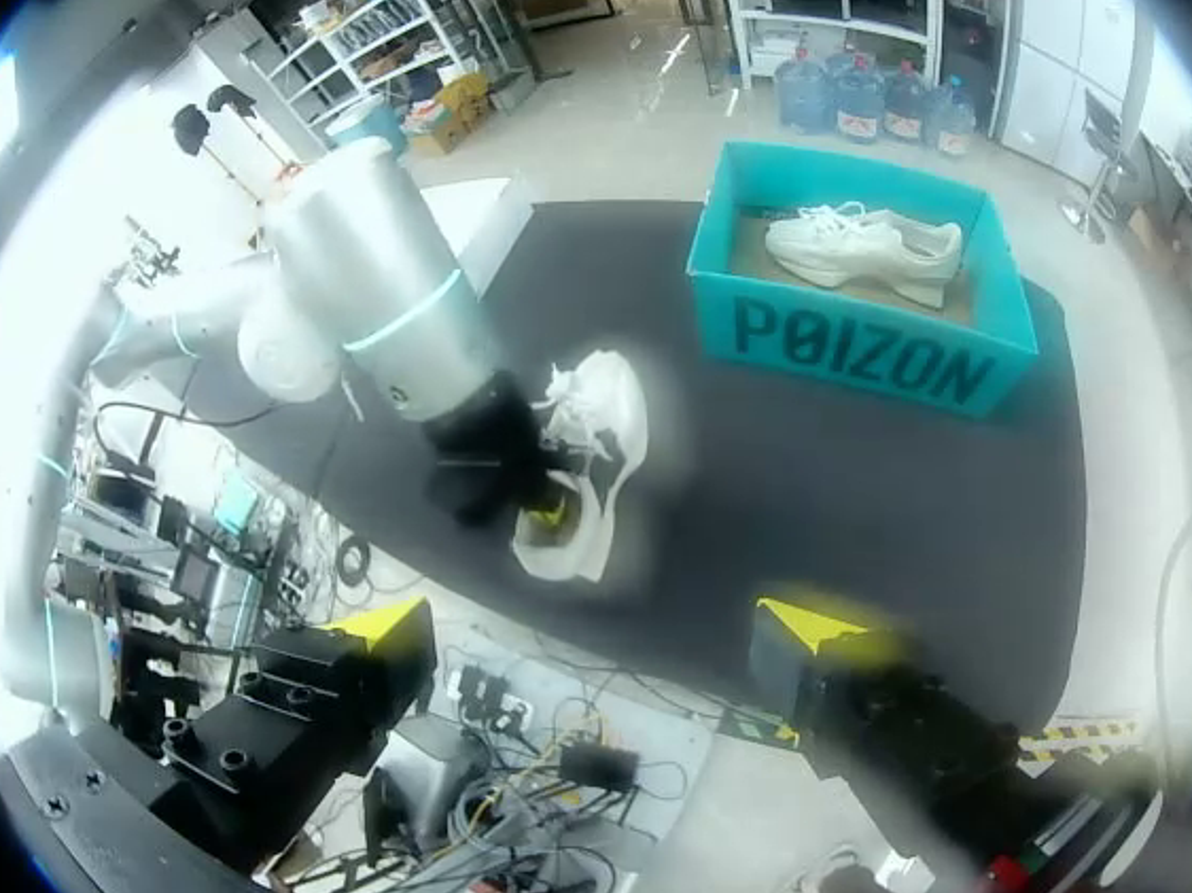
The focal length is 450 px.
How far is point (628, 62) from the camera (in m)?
2.552
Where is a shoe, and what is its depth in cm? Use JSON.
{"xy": [597, 427], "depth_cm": 49.8}
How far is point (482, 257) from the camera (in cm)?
70.2
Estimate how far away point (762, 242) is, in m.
0.595
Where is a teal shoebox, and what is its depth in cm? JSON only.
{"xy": [955, 359], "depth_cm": 35.9}
